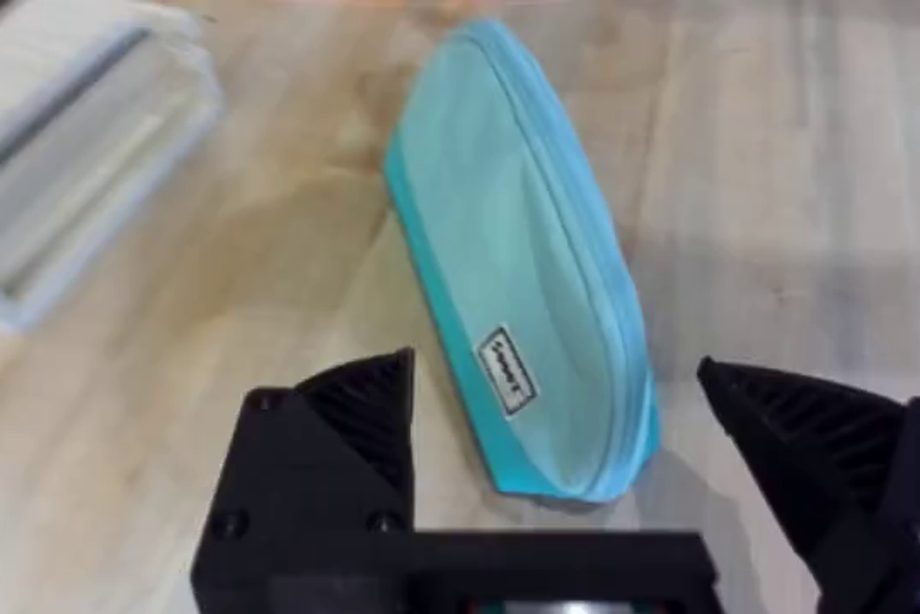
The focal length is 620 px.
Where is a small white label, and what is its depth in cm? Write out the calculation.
Pixel: (498, 352)
Edge pixels: (489, 335), (524, 407)
Apparent size = √((524 − 489)² + (407 − 335)²) = 80 px
Actual size ≈ 3.2 cm
Depth = focal length × actual size ÷ apparent size = 620 × 3.2 ÷ 80 = 24.8 cm
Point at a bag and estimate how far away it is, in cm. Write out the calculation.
Pixel: (498, 196)
Edge pixels: (444, 41), (601, 501)
Apparent size = √((601 − 444)² + (501 − 41)²) = 486 px
Actual size ≈ 21.3 cm
Depth = focal length × actual size ÷ apparent size = 620 × 21.3 ÷ 486 = 27.2 cm
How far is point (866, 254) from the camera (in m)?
0.322
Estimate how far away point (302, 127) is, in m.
0.364
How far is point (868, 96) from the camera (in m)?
0.378
